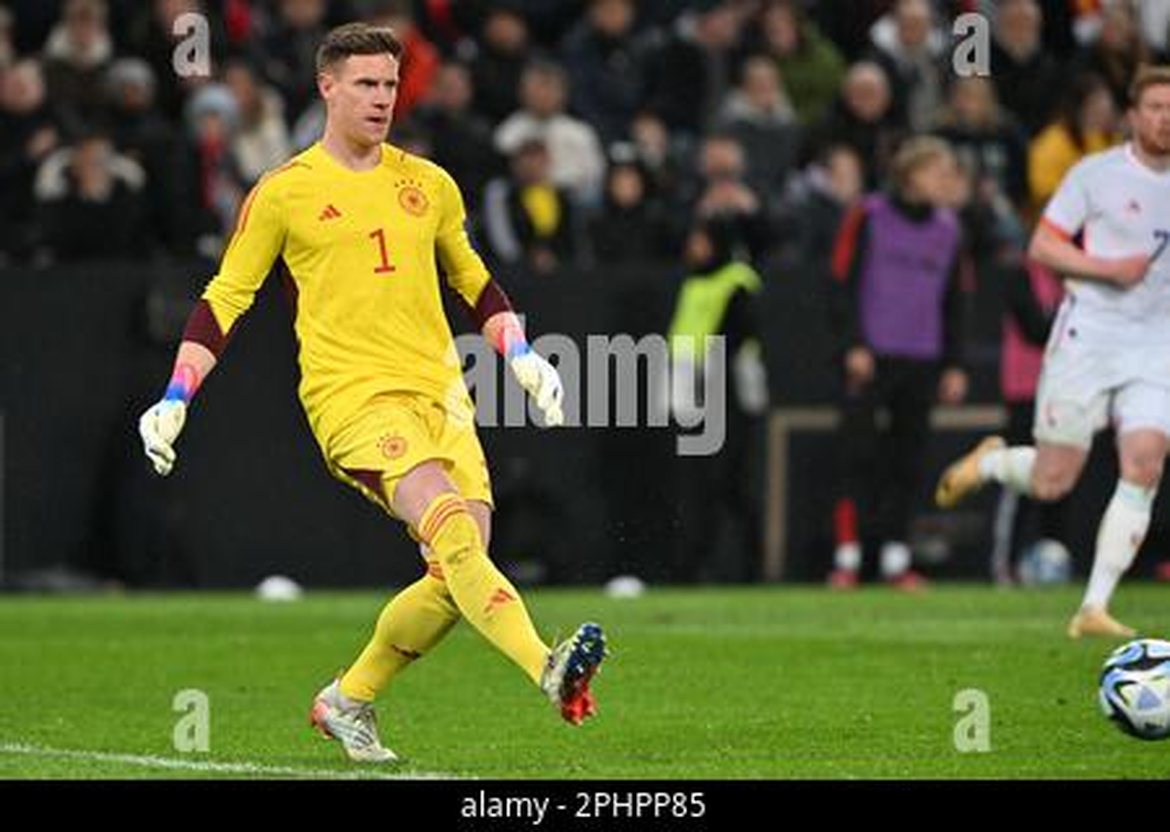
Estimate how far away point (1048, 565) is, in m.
19.31
